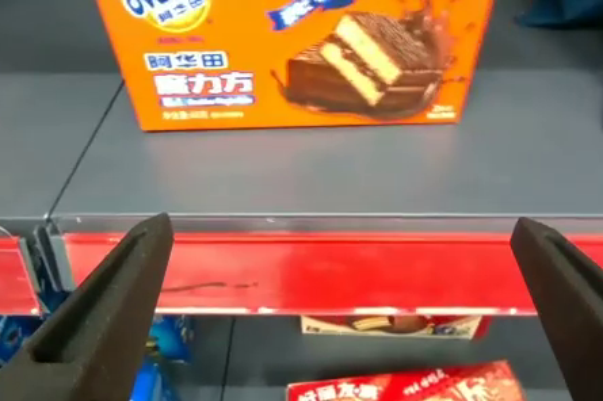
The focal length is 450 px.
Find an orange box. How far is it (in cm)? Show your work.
Location: (254, 62)
Endpoints: (121, 65), (473, 65)
Size in the image = 473 - 121 = 352 px
Real size ≈ 17.4 cm
Depth = focal length × real size / size in the image = 450 × 17.4 / 352 = 22.2 cm
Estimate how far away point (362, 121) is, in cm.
24.1
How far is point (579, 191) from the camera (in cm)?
21.1
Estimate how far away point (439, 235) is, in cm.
19.9
